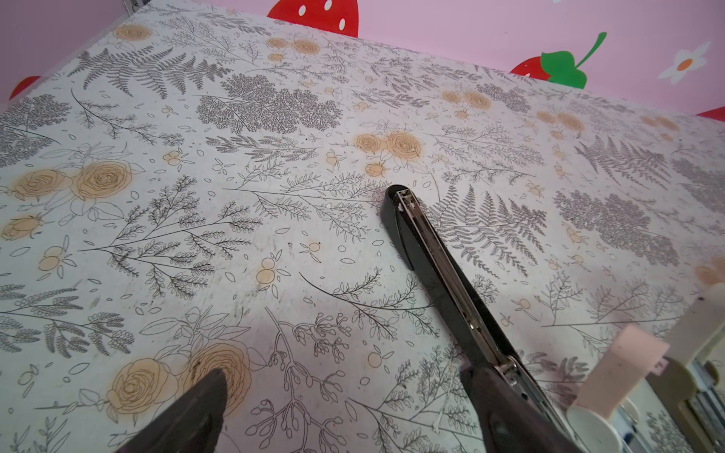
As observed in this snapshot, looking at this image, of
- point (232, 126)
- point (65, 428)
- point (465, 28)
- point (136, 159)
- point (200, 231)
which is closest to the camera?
point (65, 428)

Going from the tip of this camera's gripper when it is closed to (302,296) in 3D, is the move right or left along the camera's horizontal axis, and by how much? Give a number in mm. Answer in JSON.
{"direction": "left", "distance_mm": 35}

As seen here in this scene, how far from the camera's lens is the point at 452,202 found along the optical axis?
25.5cm

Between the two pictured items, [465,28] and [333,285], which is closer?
[333,285]

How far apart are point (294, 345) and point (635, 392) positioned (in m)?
0.249

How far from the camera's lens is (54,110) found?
23.6 centimetres

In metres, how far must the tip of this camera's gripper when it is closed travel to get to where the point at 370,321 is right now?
0.088

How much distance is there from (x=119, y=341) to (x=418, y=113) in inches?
13.99

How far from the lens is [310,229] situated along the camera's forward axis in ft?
0.698

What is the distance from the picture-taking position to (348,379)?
0.526 ft

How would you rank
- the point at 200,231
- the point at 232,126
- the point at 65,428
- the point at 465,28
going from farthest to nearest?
1. the point at 465,28
2. the point at 232,126
3. the point at 200,231
4. the point at 65,428

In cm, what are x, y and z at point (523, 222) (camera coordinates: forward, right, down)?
(25.6, 17.3, -1.4)

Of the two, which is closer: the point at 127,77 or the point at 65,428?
the point at 65,428

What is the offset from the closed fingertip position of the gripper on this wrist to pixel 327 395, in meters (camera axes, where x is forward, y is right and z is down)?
(0.060, -0.014, 0.039)

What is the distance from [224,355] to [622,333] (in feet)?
0.735

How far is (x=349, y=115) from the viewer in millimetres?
303

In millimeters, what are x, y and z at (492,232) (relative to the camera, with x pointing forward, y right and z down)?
(242, 134, -4)

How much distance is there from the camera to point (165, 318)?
16.2 centimetres

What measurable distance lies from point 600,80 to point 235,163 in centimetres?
65.1

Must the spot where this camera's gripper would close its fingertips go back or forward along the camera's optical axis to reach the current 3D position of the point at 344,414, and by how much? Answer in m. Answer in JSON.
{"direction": "forward", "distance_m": 0.057}

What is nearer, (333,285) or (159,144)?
(333,285)

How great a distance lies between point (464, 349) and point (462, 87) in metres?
0.369

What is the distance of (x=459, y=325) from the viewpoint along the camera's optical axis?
16.7 cm

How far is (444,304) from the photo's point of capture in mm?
176

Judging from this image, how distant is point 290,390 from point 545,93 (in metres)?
0.539

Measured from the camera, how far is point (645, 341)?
127 mm

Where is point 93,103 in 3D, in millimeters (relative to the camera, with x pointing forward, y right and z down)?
(249, -254, -124)
